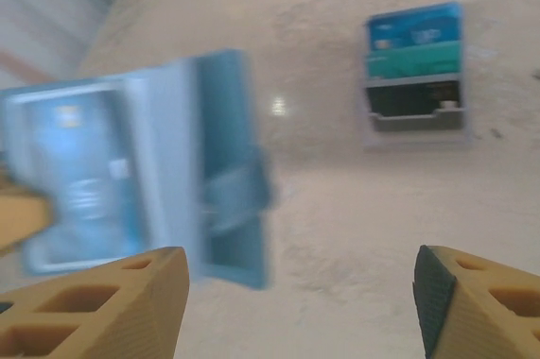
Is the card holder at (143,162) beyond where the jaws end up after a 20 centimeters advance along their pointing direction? No.
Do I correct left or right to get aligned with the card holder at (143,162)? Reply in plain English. Looks like left.
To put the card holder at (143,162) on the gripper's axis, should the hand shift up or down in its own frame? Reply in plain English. It's down in the gripper's frame.
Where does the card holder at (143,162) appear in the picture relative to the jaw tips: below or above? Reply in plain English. In the picture, the card holder at (143,162) is above the jaw tips.
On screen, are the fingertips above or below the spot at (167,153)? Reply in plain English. The fingertips appear below the spot at (167,153) in the picture.
